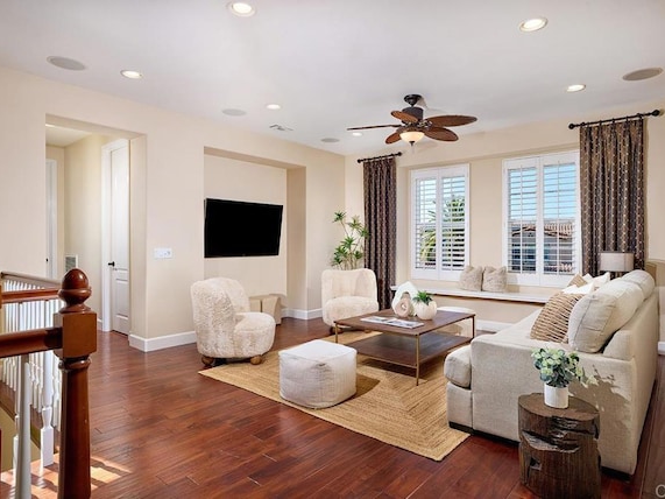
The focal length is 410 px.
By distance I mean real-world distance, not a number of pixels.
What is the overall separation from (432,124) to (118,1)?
296cm

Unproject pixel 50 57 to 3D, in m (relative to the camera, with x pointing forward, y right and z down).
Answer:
(3.70, -2.46, -1.68)

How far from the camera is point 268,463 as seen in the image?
247 centimetres

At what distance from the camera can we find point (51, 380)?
8.27 ft

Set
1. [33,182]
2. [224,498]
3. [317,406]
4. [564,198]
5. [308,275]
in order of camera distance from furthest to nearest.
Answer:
[308,275], [564,198], [33,182], [317,406], [224,498]

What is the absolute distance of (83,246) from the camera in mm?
6629

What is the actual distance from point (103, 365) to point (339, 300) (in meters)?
2.91

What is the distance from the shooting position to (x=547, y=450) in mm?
2063

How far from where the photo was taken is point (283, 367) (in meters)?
3.43

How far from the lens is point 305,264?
6.93 meters

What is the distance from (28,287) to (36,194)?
1304mm

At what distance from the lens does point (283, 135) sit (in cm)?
628

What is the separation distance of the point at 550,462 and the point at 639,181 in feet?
13.3

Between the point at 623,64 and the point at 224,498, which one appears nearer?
the point at 224,498

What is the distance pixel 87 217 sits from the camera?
6512 millimetres

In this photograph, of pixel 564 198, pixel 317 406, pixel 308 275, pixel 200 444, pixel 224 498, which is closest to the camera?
pixel 224 498

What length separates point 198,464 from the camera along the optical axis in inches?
96.9

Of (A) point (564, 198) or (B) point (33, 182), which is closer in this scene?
(B) point (33, 182)

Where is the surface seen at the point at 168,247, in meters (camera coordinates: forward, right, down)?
(5.15, -2.01, -0.02)

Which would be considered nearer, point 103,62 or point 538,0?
point 538,0

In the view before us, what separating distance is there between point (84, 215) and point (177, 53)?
415 centimetres

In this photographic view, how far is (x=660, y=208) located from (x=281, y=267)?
17.6 feet

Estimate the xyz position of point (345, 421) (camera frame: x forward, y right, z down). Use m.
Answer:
(3.01, 0.10, 1.25)
